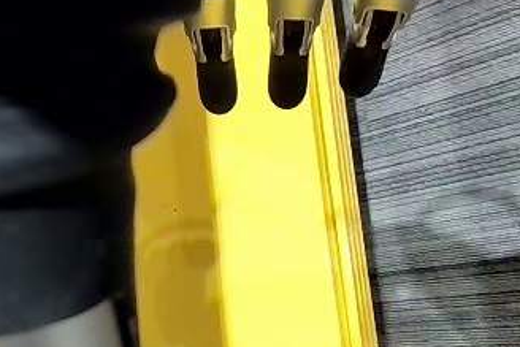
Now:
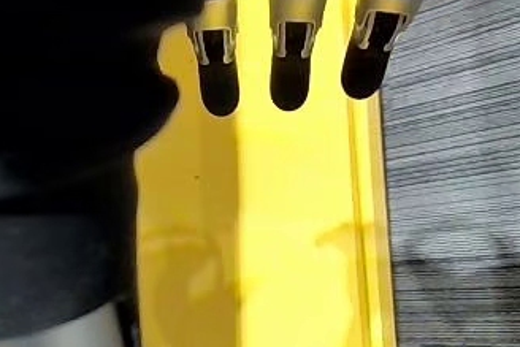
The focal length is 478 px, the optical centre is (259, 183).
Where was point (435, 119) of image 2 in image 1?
[409, 129]
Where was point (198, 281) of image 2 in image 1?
[182, 314]
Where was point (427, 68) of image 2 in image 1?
[398, 78]
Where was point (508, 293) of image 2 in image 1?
[493, 299]
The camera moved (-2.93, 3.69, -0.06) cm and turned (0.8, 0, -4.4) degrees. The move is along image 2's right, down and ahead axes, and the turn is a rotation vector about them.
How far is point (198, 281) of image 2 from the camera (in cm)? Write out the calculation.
In image 1: (182, 314)
Lens distortion: small
Without the rotation = (182, 314) rotated by (-0.8, 0, 4.4) degrees = (172, 315)
Shift in y = 315 - 281 = 34 px
Pixels from centre = 315 - 183 = 132 px
Depth = (focal length * move down - pixels from centre * move ahead) / shift = (478 * 3.69 - 132 * (-0.06)) / 34 = (1763.82 - (-7.92)) / 34 = 1771.74 / 34 = 52.1 cm
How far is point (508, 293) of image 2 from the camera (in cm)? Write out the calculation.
In image 1: (493, 299)
Lens distortion: small
Without the rotation = (493, 299) rotated by (-0.8, 0, 4.4) degrees = (484, 324)
Shift in y = 324 - 293 = 31 px
Pixels from centre = 324 - 183 = 141 px
Depth = (focal length * move down - pixels from centre * move ahead) / shift = (478 * 3.69 - 141 * (-0.06)) / 31 = (1763.82 - (-8.46)) / 31 = 1772.28 / 31 = 57.2 cm
